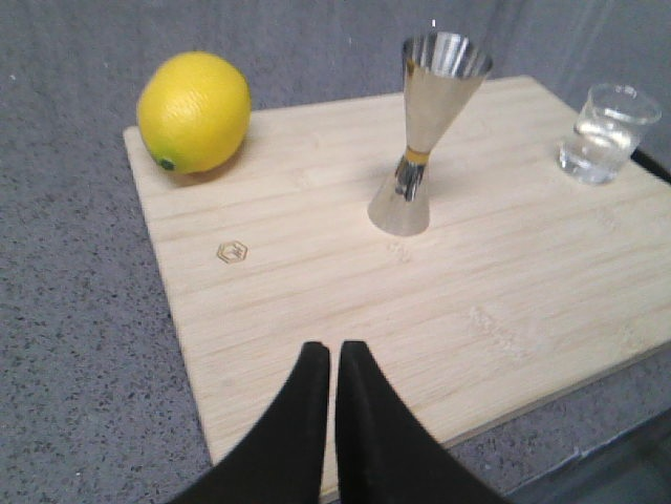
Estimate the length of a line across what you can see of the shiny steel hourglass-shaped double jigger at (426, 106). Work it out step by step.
Physical span ≈ 11.9 cm
Edges: (378, 227), (456, 33)
Apparent span = √((456 - 378)² + (227 - 33)²) = 209 px
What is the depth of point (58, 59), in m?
0.450
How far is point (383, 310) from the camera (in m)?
0.282
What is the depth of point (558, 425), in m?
0.259
